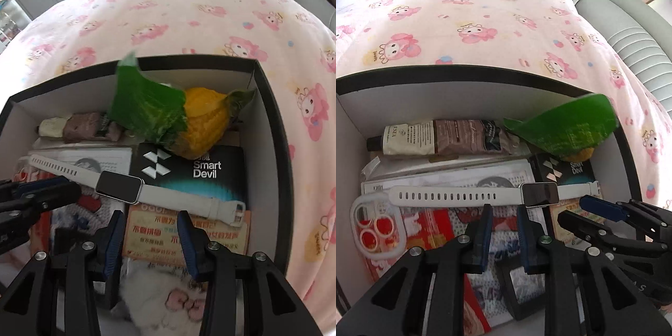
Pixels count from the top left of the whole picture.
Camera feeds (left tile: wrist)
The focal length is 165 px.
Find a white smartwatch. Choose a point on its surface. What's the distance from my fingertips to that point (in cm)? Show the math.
Where the fingertips would meet: pixel (151, 217), depth ≈ 12.9 cm
White smartwatch: pixel (120, 186), depth ≈ 14.3 cm
Forward = object depth - fingertip depth = 14.3 - 12.9 = 1.4 cm
Right of the fingertips ≈ -2.7 cm
Down from the fingertips ≈ -2.3 cm
Straight-line distance = sqrt(forward^2 + right^2 + down^2) = sqrt(1.4^2 + (-2.7)^2 + (-2.3)^2) = 3.8 cm
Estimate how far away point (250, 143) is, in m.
0.125
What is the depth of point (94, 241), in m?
0.082
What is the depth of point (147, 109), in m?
0.098
